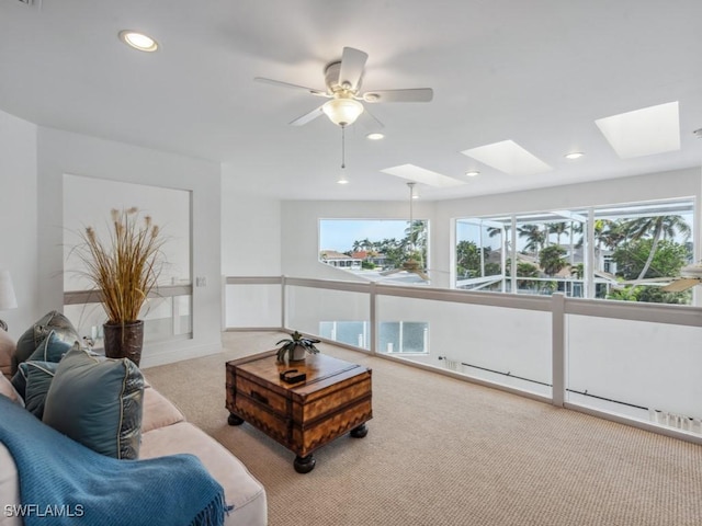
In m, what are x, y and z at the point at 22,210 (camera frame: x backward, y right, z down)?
(-3.02, -2.90, -0.46)

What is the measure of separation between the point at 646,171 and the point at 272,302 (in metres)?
5.89

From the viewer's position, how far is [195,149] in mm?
3844

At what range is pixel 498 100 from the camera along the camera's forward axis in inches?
104

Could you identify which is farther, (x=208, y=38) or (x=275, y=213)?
(x=275, y=213)

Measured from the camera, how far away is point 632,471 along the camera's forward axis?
2.02 meters

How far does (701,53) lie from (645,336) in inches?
78.1

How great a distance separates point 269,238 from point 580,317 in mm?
5549

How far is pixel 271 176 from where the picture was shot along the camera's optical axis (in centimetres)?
514

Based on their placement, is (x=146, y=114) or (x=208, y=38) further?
(x=146, y=114)

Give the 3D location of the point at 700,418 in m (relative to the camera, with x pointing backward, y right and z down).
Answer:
(-2.57, 2.63, 1.17)

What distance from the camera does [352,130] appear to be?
333cm

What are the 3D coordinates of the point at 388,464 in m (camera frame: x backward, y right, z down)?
(-2.10, 0.23, 1.24)

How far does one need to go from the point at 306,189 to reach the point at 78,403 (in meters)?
5.22

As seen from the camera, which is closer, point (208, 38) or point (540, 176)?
point (208, 38)

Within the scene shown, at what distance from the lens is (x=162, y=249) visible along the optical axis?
4.03 metres

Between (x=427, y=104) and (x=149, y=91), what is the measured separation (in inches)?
81.9

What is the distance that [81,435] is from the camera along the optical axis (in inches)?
44.5

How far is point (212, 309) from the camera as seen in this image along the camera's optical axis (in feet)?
14.4

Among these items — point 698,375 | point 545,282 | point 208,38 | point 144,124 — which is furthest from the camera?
point 545,282

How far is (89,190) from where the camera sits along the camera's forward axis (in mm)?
3500

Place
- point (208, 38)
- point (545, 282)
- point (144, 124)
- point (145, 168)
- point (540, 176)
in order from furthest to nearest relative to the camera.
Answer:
point (545, 282), point (540, 176), point (145, 168), point (144, 124), point (208, 38)

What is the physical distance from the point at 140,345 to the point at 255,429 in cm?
156
